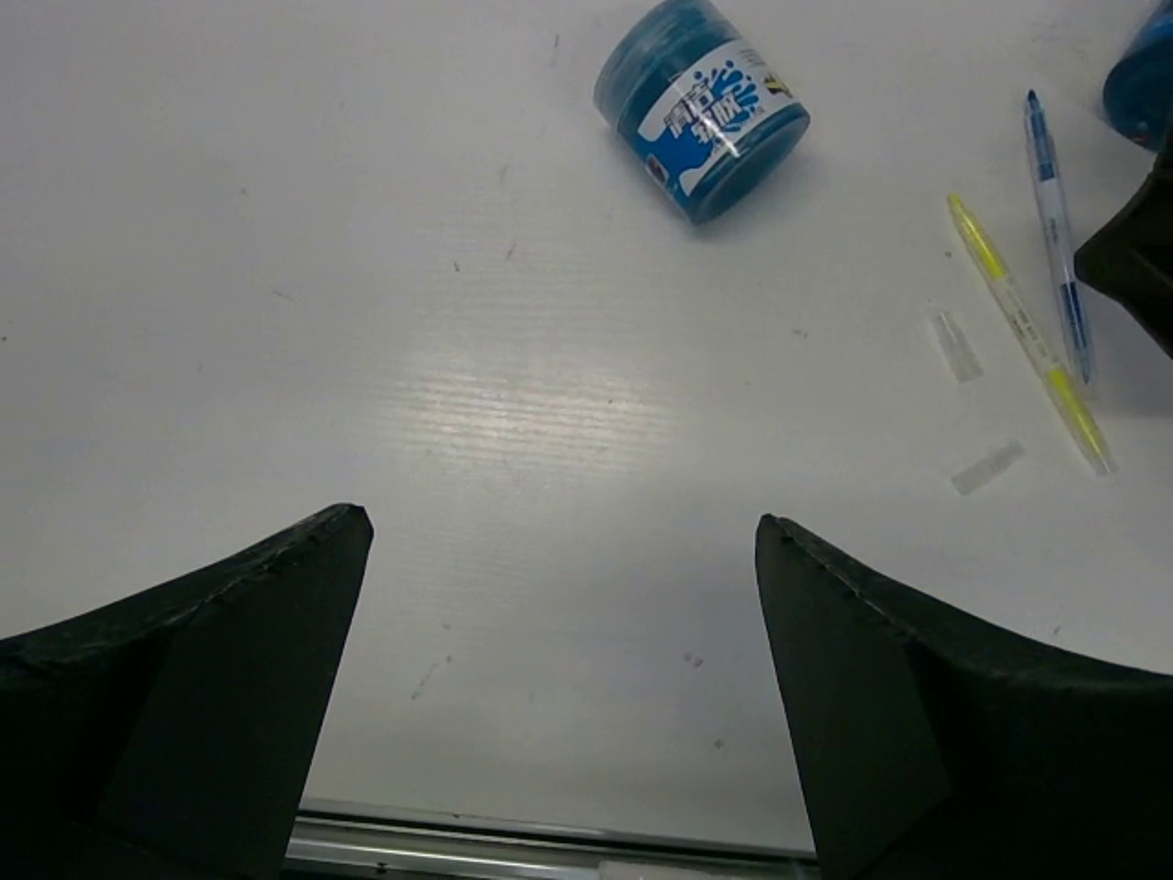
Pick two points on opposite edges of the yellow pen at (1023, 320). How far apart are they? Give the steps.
Physical size: about 14.5 cm
Opposite edges: (953, 194), (1108, 473)
Size in pixels = sqrt((1108 - 953)^2 + (473 - 194)^2) = 319 px
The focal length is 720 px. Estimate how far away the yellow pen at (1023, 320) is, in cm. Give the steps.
Depth = focal length * physical size / size in pixels = 720 * 14.5 / 319 = 32.7 cm
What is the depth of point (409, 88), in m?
0.35
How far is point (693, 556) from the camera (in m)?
0.34
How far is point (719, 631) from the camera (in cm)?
33.4
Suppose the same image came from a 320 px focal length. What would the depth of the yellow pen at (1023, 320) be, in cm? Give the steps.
Depth = focal length * physical size / size in pixels = 320 * 14.5 / 319 = 14.5 cm
